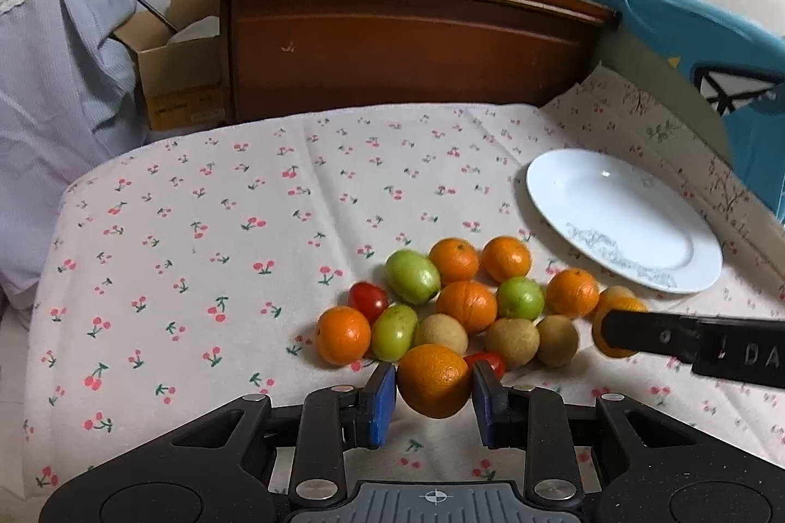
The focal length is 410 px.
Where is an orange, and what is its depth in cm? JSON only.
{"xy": [434, 381], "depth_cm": 13.7}
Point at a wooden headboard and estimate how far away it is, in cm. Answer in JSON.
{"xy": [403, 43], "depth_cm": 39.1}
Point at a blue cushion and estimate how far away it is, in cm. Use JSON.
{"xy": [735, 77], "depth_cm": 28.7}
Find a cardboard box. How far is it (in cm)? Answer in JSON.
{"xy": [174, 65], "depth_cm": 40.8}
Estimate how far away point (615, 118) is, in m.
0.433
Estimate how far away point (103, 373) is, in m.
0.161
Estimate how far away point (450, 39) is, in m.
0.402
